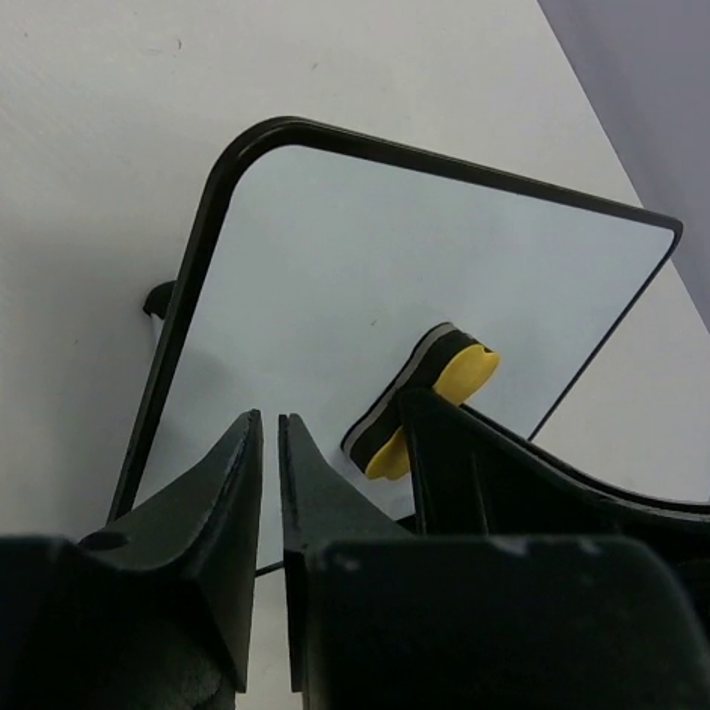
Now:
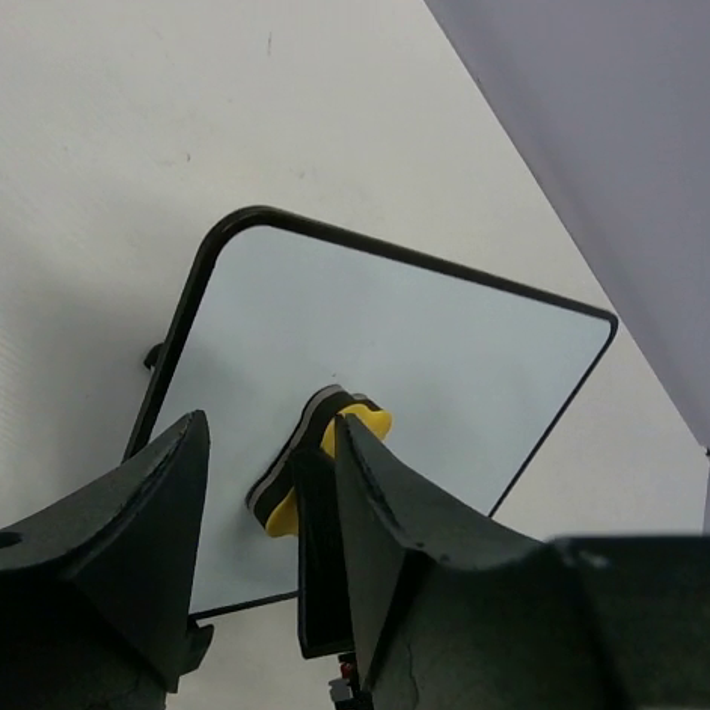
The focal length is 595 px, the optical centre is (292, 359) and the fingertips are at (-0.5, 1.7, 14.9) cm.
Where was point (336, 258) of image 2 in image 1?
[391, 180]
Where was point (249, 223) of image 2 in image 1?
[275, 143]
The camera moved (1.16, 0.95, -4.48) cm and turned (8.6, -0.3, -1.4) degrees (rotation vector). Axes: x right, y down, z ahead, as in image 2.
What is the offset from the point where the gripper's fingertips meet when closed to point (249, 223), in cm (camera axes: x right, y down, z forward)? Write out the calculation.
Same point in image 1: (275, 143)
Lens distortion: small
With the camera's turn undone = (275, 143) rotated by (-8.6, 0.3, 1.4) degrees = (283, 239)
Parallax in x = 283 - 249 = 34 px
Pixels from centre = 283 - 292 = -9 px
Depth = (focal length * move right - pixels from centre * move ahead) / parallax = (595 * 1.16 - (-9) * (-4.48)) / 34 = (690.2 - 40.32) / 34 = 649.88 / 34 = 19.1 cm
Right of the camera = (x - centre x) * depth / focal length = (249 - 292) * 19.1 / 595 = -1.4 cm
Down from the camera = (y - centre y) * depth / focal length = (223 - 359) * 19.1 / 595 = -4.4 cm
Offset = (right, down, depth) - fingertips = (-1.4, -4.4, 19.1) - (-0.5, 1.7, 14.9) = (-0.9, -6.1, 4.2) cm
Between the fingers? no
